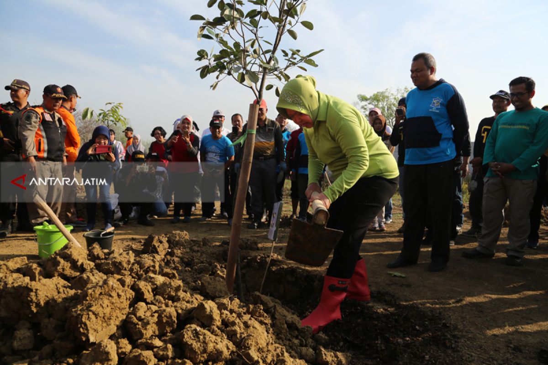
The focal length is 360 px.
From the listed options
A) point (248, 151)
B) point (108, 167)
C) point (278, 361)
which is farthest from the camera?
point (108, 167)

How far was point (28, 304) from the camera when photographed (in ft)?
7.04

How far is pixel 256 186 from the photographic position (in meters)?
6.23

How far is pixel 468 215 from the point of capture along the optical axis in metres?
7.84

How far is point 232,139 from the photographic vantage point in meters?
7.05

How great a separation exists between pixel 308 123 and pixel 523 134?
10.3ft

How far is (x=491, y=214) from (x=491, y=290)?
1.33 meters

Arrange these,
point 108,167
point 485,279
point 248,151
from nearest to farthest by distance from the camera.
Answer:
point 248,151
point 485,279
point 108,167

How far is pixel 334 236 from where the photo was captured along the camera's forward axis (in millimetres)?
2430

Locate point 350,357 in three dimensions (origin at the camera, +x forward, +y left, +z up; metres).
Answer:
(2.26, -0.48, -1.11)

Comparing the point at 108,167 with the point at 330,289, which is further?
the point at 108,167

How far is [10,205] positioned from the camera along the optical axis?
5.48m

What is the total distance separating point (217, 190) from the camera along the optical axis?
26.5 feet

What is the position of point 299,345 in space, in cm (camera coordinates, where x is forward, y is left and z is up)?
(225, -16, -103)

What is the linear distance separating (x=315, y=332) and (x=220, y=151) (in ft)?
15.3

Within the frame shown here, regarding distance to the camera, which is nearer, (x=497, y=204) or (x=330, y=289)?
(x=330, y=289)

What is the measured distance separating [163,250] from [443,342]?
8.55ft

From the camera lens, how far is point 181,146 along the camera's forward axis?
6.66 m

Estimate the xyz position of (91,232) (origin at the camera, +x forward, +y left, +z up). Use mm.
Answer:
(4125, 2117, -579)

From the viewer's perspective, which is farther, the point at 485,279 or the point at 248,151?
the point at 485,279

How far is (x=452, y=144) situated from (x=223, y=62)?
9.28ft

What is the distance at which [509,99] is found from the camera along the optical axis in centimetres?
518

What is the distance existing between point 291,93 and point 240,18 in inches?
21.5
